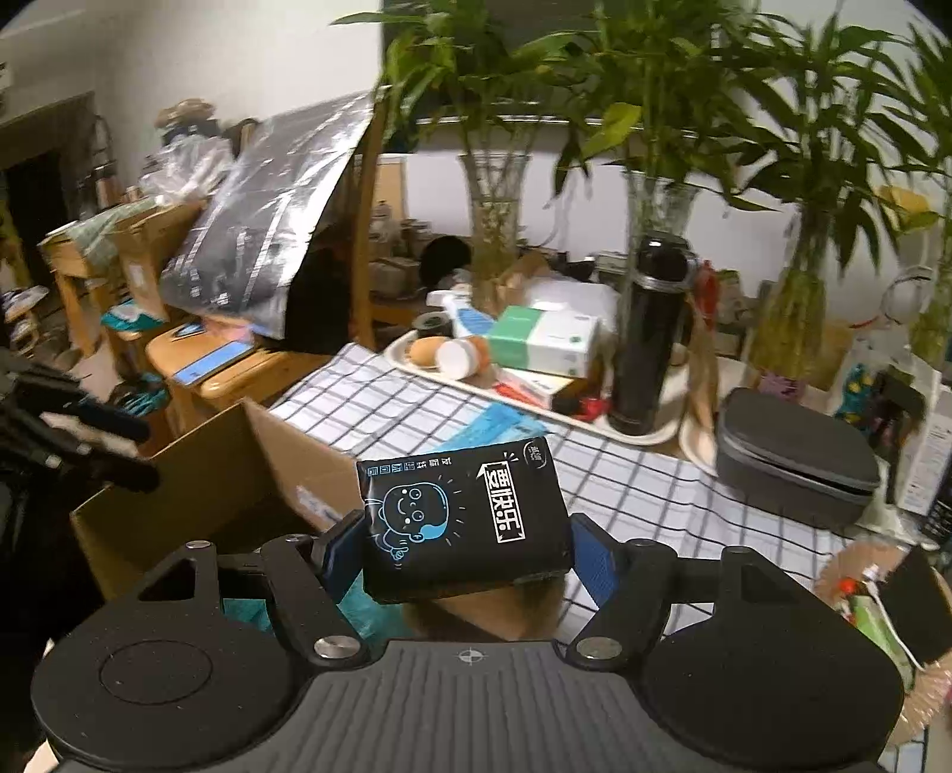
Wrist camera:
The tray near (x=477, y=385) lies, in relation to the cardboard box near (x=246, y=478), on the right side of it in the image.
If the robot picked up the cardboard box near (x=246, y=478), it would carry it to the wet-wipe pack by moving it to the right in the frame.
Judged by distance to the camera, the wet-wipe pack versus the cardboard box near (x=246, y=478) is closer.
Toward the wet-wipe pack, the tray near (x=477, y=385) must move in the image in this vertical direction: down.
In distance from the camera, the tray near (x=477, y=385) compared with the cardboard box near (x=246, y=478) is farther.
